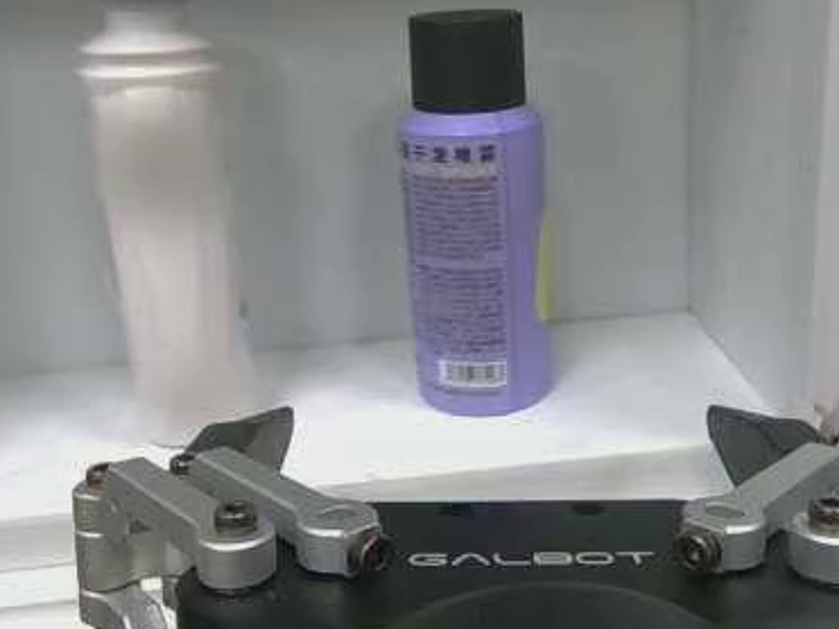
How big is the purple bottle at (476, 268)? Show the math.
Actual span: about 12.4 cm
Edge pixels: (466, 13), (482, 415)
Span in pixels = sqrt((482 - 466)^2 + (415 - 13)^2) = 402 px
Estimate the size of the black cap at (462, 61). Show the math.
Actual span: about 3.3 cm
Edge pixels: (413, 64), (523, 58)
Span in pixels = sqrt((523 - 413)^2 + (64 - 58)^2) = 110 px
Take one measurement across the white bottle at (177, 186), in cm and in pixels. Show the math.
Actual span: about 3.4 cm
Edge pixels: (103, 199), (226, 179)
Span in pixels = sqrt((226 - 103)^2 + (199 - 179)^2) = 125 px
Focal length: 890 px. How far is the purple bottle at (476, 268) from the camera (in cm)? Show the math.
Distance from the camera = focal length * actual span / span in pixels = 890 * 12.4 / 402 = 27.5 cm
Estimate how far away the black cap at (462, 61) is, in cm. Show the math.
Distance from the camera = focal length * actual span / span in pixels = 890 * 3.3 / 110 = 26.7 cm
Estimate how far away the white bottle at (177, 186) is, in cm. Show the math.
Distance from the camera = focal length * actual span / span in pixels = 890 * 3.4 / 125 = 24.2 cm
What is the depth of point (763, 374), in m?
0.271
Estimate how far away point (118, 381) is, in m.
0.314
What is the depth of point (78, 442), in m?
0.279
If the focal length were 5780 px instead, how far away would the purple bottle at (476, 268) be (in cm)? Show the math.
Distance from the camera = focal length * actual span / span in pixels = 5780 * 12.4 / 402 = 178.3 cm
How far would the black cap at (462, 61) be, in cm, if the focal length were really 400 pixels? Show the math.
Distance from the camera = focal length * actual span / span in pixels = 400 * 3.3 / 110 = 12.0 cm
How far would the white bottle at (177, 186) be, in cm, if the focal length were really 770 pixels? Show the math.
Distance from the camera = focal length * actual span / span in pixels = 770 * 3.4 / 125 = 20.9 cm
